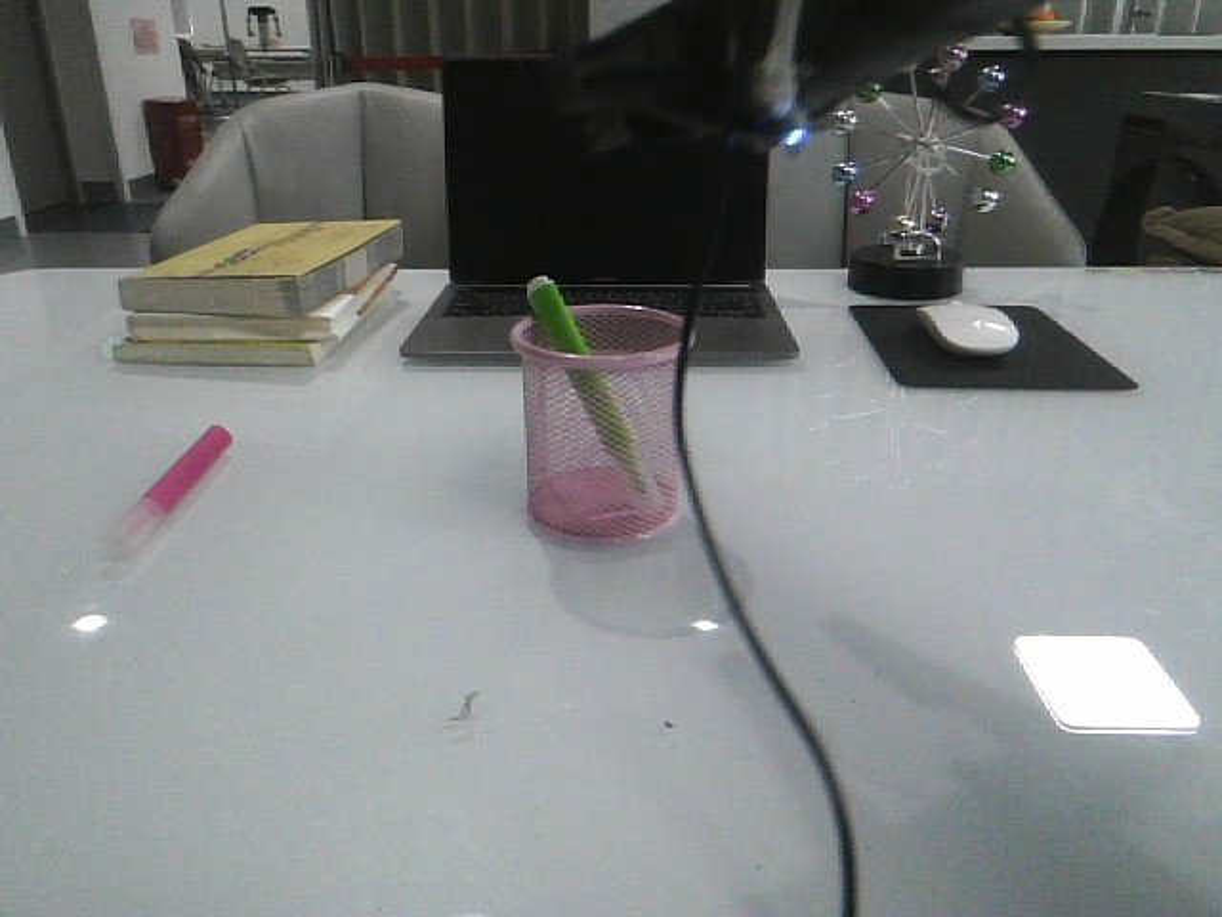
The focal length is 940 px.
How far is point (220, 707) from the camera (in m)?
0.359
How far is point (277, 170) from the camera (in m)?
1.223
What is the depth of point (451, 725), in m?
0.348
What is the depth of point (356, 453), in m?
0.569
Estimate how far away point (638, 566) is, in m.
0.454
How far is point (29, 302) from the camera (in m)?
0.894
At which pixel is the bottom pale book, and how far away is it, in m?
(306, 354), 0.705 m
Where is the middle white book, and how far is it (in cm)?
(329, 319), 71.3 cm
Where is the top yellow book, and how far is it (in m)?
(262, 276), 0.698 m
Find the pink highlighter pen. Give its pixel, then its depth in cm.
(209, 447), 54.2 cm
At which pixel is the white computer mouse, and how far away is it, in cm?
(980, 329), 70.5 cm
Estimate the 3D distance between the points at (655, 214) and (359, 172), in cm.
56.0
